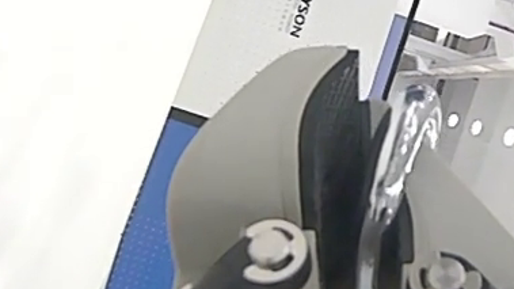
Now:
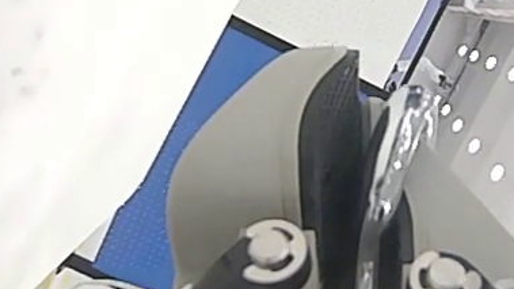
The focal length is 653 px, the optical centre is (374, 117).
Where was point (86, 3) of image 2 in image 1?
[2, 111]
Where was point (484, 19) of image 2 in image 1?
[440, 79]
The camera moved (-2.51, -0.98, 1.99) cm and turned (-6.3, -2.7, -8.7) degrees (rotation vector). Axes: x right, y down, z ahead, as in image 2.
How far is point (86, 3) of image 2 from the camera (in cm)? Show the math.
Match in image 1: (2, 111)
Lens distortion: too large to triangulate
Depth by eye ~ 23.8 cm
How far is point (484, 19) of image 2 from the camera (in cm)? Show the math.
Match in image 1: (440, 79)
Lens distortion: small
With the camera's turn undone = (440, 79) rotated by (6.3, 2.7, 8.7) degrees = (483, 19)
Parallax in x = 483 - 484 = -1 px, too small to triangulate
Depth by eye ~ 821.2 cm
